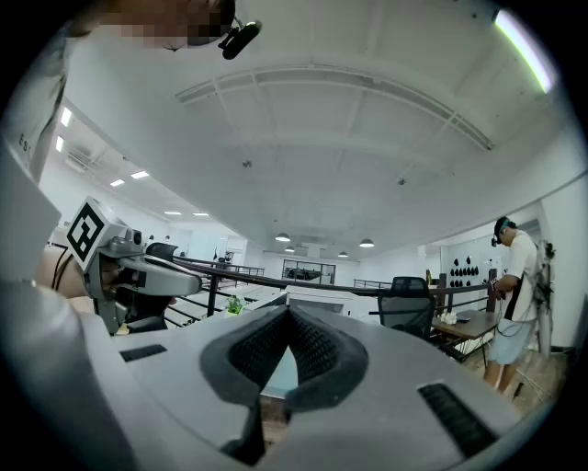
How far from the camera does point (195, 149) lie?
2081mm

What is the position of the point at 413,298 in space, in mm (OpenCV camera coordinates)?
(986, 505, 853)

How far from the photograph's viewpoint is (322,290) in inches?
32.99

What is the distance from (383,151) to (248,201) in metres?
3.876

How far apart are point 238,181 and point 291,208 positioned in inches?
80.14

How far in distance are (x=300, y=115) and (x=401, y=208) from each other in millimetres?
4008

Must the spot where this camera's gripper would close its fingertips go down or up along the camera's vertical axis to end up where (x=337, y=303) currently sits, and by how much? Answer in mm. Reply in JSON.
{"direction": "down", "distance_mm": 273}

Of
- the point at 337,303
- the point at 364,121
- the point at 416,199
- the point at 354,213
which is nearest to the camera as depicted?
the point at 337,303

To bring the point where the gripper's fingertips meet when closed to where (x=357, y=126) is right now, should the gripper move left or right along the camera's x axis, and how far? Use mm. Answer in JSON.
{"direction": "right", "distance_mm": 1179}

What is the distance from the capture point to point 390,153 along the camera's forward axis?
2.266 meters

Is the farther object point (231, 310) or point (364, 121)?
point (364, 121)

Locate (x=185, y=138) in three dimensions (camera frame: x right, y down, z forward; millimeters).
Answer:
(-1937, -1772, 1821)

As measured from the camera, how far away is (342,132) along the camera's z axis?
2141 mm

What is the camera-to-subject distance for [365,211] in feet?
14.092

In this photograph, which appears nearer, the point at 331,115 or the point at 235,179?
the point at 331,115

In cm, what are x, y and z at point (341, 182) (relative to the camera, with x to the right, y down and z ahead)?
(129.9, -142.0, 341.5)

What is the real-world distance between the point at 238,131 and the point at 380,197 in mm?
3982

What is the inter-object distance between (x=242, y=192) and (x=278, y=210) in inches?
61.93

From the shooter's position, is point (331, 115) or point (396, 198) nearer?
point (331, 115)

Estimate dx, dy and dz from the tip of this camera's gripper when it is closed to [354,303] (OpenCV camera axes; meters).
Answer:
(0.310, 0.274, 0.501)

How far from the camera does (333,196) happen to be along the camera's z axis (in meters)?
3.968

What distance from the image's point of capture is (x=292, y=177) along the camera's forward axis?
344.0 centimetres

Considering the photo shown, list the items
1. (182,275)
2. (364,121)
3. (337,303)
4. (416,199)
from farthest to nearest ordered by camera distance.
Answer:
(416,199) → (364,121) → (337,303) → (182,275)

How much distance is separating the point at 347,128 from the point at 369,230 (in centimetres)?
441.0

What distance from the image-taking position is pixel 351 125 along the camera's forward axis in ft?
6.451

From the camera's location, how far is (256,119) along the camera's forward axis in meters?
2.019

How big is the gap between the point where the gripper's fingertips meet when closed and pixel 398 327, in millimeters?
1292
